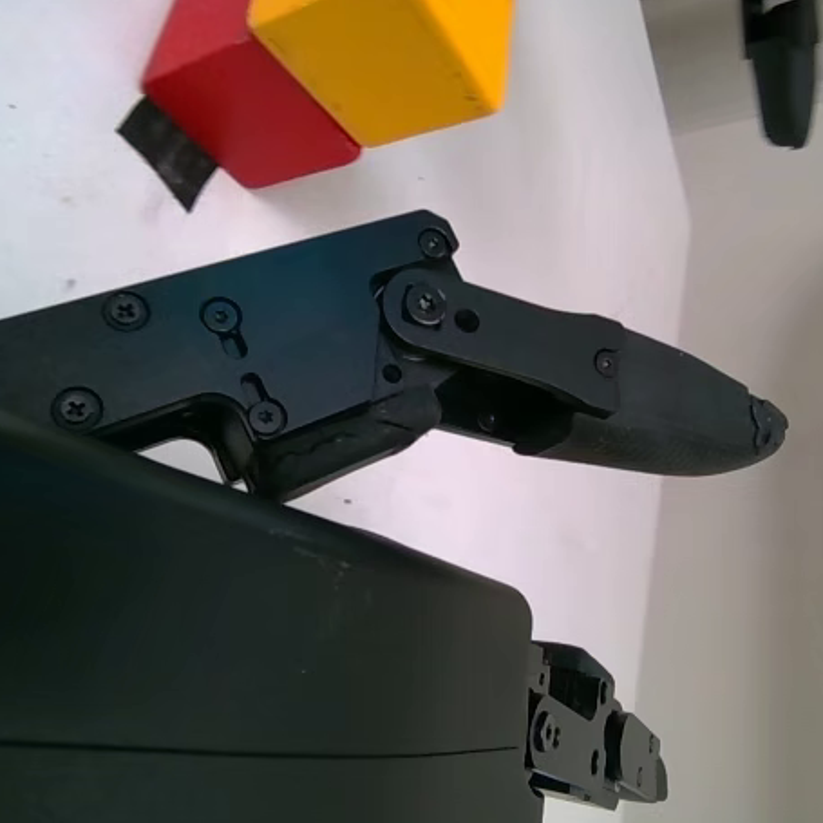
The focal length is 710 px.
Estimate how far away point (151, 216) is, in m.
0.201
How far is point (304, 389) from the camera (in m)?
0.083
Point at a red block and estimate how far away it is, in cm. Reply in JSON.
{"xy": [214, 78], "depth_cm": 18.8}
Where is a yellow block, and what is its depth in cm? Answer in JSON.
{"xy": [402, 58], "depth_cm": 17.2}
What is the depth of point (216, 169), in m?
0.222
